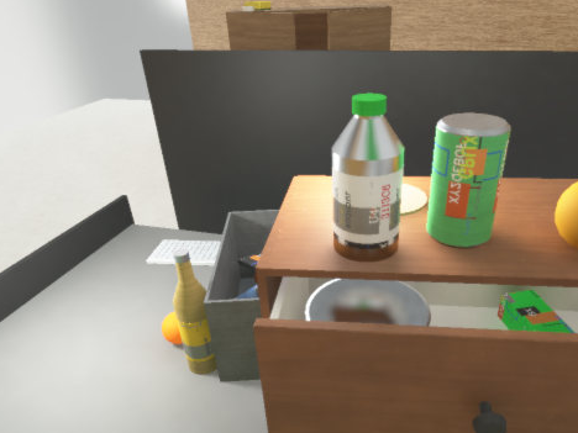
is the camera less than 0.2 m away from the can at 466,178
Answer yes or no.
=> no
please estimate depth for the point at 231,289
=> 1.164 m
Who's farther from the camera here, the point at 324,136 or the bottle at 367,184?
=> the point at 324,136
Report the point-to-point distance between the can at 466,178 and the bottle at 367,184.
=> 0.095 m
